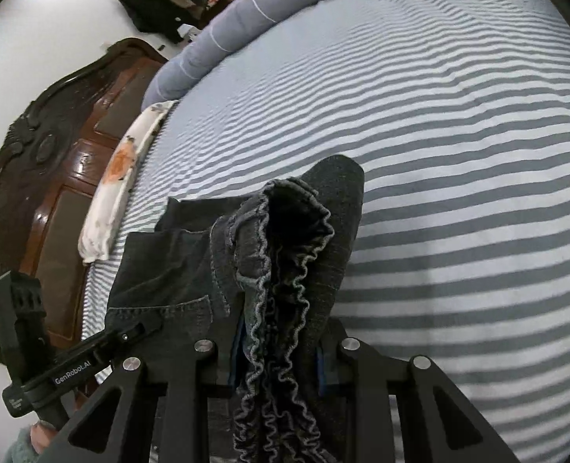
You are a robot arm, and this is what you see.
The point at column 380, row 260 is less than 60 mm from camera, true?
no
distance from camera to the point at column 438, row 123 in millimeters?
149
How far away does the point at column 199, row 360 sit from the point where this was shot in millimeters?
65
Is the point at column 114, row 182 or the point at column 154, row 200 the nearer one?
point at column 154, row 200
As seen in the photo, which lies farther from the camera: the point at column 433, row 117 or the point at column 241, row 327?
point at column 433, row 117
